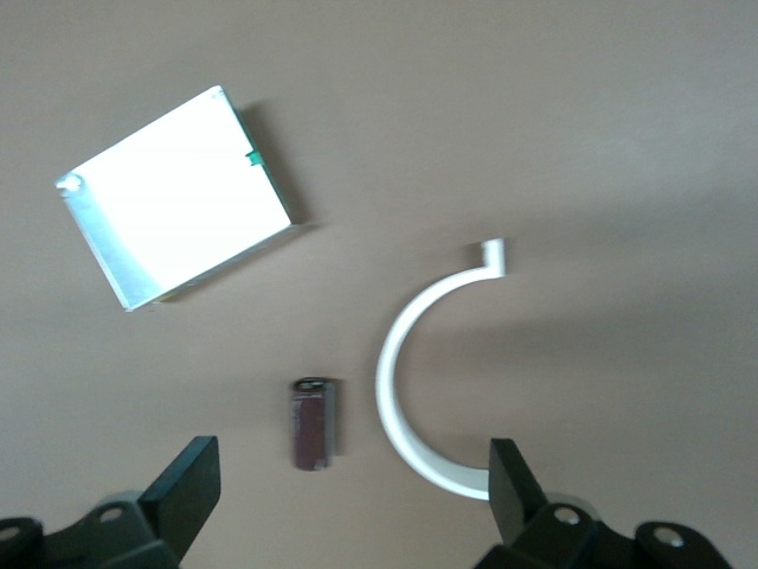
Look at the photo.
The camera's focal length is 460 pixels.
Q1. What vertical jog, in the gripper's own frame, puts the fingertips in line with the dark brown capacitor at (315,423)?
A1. Down 1.9 inches.

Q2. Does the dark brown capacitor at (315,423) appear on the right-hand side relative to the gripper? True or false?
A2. False.

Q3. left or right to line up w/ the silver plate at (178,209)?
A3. Left.

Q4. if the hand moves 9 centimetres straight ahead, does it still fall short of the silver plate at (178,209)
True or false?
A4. True.

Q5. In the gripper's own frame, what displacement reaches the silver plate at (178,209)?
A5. Left 4.9 inches, up 4.0 inches, forward 5.7 inches.

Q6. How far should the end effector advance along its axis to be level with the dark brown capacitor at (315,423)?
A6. 6.3 inches.

